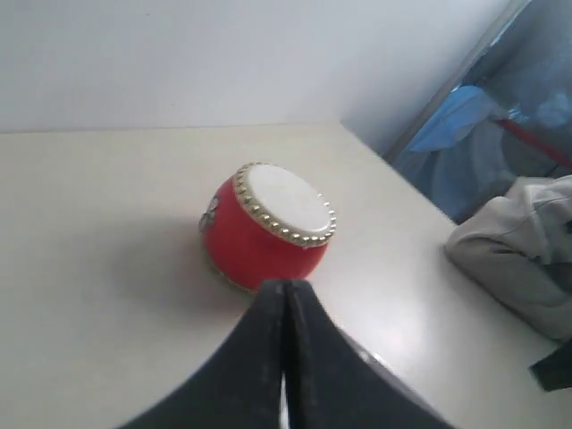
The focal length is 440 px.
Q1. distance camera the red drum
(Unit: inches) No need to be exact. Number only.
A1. 17

